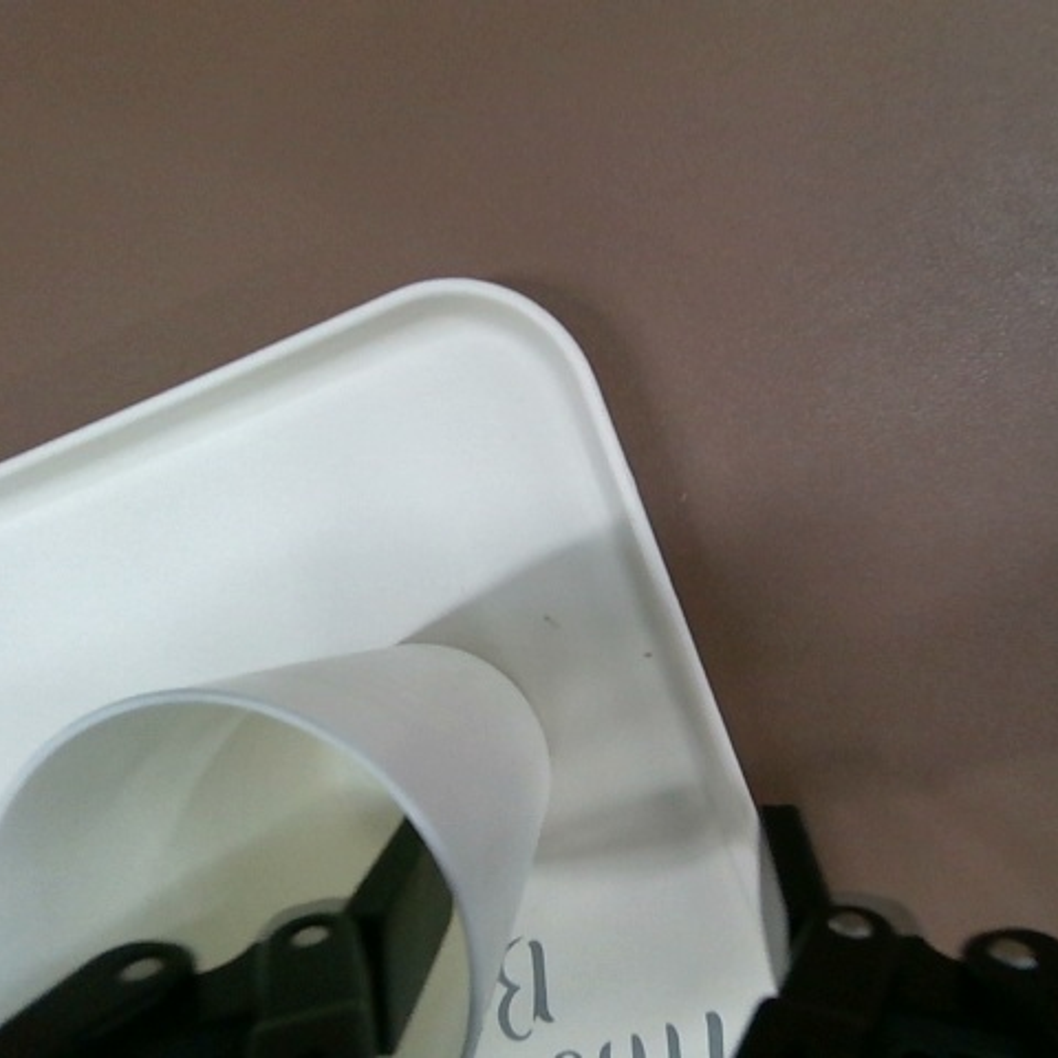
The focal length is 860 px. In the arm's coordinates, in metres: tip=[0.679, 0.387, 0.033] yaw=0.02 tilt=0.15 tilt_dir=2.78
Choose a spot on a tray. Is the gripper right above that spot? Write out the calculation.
Tray: at (404, 472)
Going straight down, the gripper lands at: (628, 784)
Offset right in the picture ≈ -0.051 m
Offset up in the picture ≈ 0.072 m
Picture right, in the arm's axes = (cos(yaw), sin(yaw)) = (cos(0.02), sin(0.02)) = (1.000, 0.020)
Picture up, in the arm's axes = (-sin(yaw), cos(yaw)) = (-0.020, 1.000)
Move = offset right * picture right + offset up * picture up = -0.051 * (1.000, 0.020) + 0.072 * (-0.020, 1.000) = (-0.052, 0.071) m
Goal = tip + move = (0.679, 0.387) + (-0.052, 0.071) = (0.627, 0.458) m
Length of the move = sqrt((-0.052)^2 + 0.071^2) = 0.088 m
Lined up (within 0.02 m)? 0.088 >= 0.02, so no
